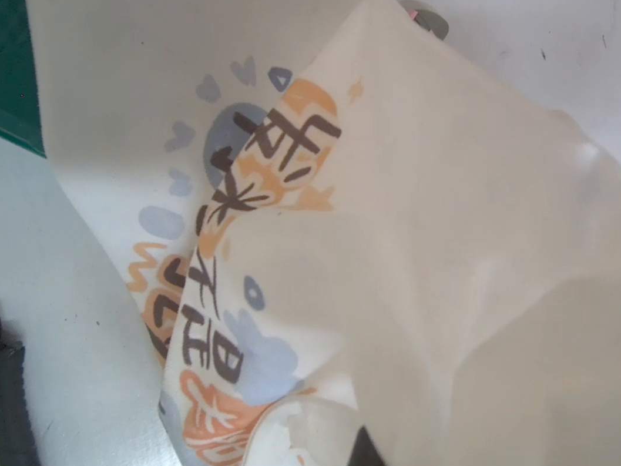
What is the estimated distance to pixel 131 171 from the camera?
7.47 inches

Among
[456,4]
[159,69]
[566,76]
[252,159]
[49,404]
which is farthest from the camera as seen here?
[566,76]

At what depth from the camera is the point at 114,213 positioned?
0.195 m

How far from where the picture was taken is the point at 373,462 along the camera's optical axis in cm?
7.9

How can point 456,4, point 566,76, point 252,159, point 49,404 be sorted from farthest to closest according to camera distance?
point 566,76 > point 456,4 > point 49,404 > point 252,159

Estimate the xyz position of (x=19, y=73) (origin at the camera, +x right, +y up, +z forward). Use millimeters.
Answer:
(-109, 58, 177)

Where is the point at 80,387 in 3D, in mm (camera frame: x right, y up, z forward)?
(-115, -75, 236)

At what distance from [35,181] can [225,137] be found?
101 mm

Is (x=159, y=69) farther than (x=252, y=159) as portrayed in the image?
Yes

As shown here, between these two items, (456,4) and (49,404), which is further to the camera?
(456,4)

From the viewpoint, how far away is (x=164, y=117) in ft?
0.624

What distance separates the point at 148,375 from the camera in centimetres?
24.4

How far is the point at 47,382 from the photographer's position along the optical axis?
0.232 metres

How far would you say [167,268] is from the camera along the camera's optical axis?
19.9 centimetres

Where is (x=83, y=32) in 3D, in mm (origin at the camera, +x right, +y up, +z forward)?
(-90, 77, 182)

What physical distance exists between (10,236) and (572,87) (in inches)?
17.19

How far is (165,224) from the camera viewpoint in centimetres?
19.4

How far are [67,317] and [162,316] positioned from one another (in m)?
0.061

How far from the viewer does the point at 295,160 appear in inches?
6.33

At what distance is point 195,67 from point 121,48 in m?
0.029

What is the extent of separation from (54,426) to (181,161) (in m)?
0.147

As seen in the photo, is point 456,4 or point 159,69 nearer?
point 159,69

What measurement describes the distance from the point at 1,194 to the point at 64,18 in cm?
9.0
